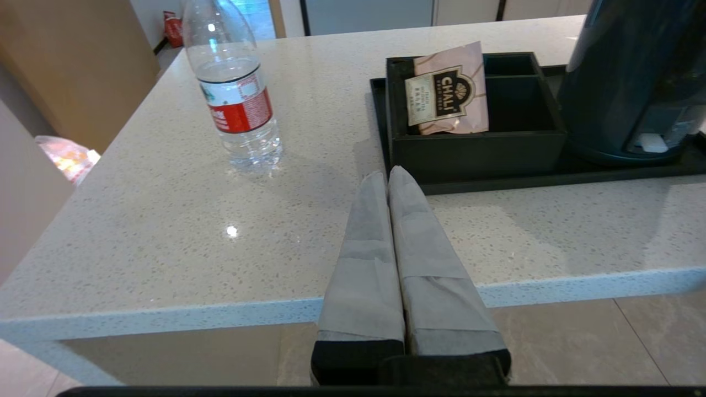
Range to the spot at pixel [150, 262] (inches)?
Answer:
13.3
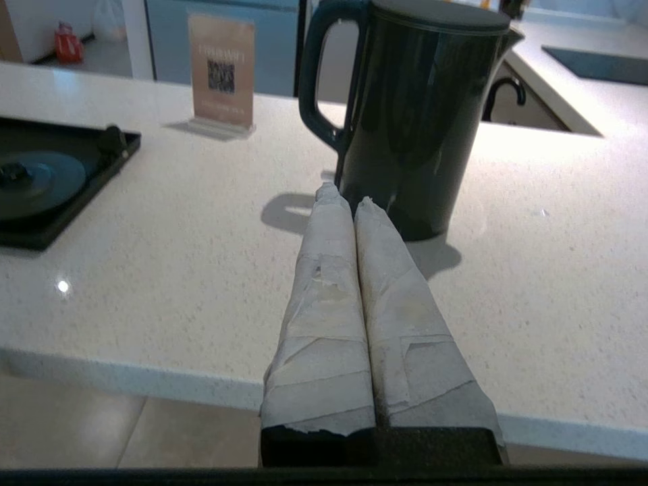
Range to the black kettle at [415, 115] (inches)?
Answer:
15.9
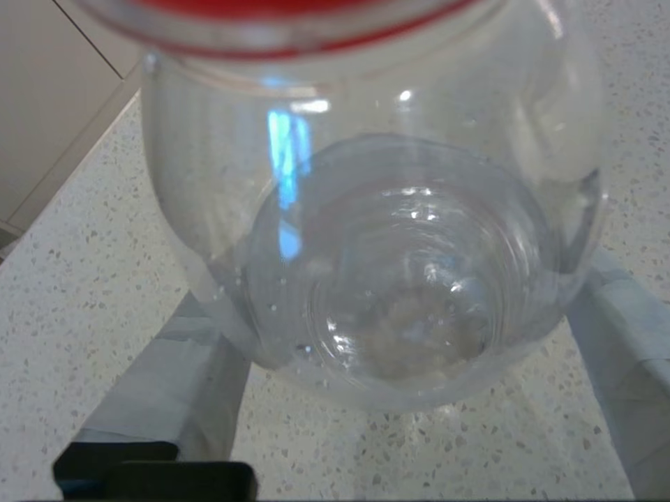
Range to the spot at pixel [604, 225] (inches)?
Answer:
7.6
